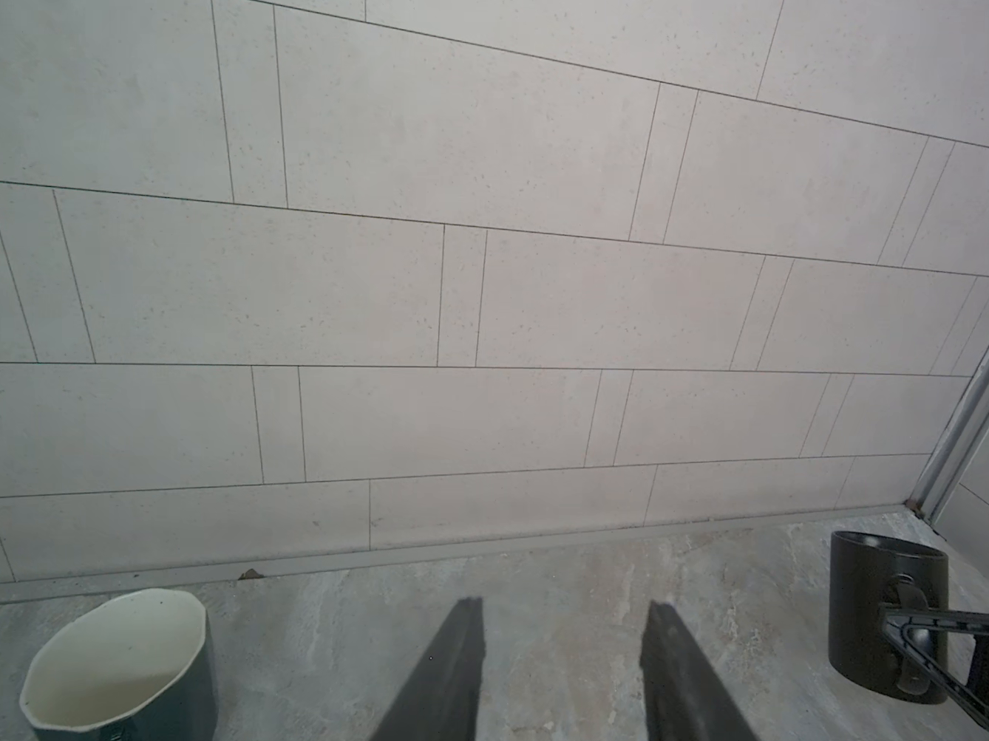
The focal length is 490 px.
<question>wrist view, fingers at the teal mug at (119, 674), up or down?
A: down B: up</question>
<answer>A</answer>
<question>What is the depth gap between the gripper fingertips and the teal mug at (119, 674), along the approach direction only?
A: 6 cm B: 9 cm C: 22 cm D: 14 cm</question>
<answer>D</answer>
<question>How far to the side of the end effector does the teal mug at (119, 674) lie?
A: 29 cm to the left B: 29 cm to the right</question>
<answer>A</answer>
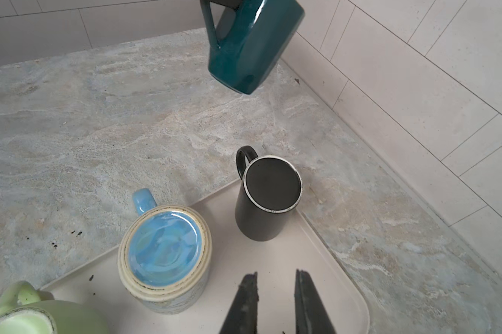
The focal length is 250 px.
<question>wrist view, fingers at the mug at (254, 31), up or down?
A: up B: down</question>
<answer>A</answer>
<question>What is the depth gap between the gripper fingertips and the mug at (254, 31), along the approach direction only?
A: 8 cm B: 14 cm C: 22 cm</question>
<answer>C</answer>
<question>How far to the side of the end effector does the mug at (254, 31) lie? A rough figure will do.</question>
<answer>2 cm to the left.</answer>
